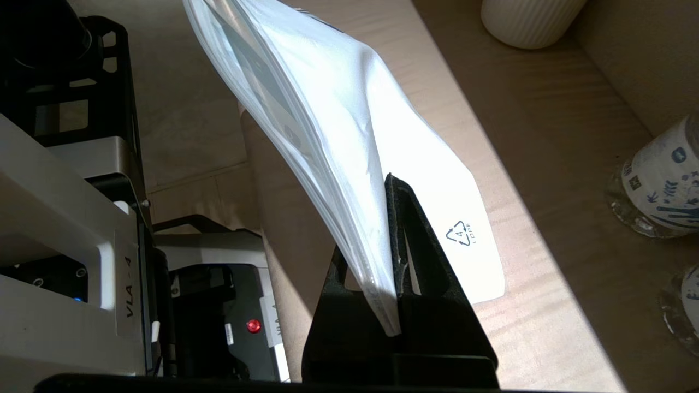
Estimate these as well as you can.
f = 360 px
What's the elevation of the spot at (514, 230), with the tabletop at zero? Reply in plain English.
Its height is 0 mm.
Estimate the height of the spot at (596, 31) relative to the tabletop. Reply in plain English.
Its height is 23 mm.
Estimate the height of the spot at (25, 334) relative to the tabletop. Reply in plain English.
It's 37 mm up.
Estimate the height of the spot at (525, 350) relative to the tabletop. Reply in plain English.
Its height is 0 mm.
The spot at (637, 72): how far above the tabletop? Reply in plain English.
Its height is 27 mm.
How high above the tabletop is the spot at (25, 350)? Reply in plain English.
It's 36 mm up.
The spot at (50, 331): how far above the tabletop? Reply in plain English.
Its height is 17 mm.
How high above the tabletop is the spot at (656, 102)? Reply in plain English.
It's 23 mm up.
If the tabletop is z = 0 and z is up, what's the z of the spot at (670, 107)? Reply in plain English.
Its height is 29 mm.
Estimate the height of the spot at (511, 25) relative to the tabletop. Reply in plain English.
Its height is 24 mm.
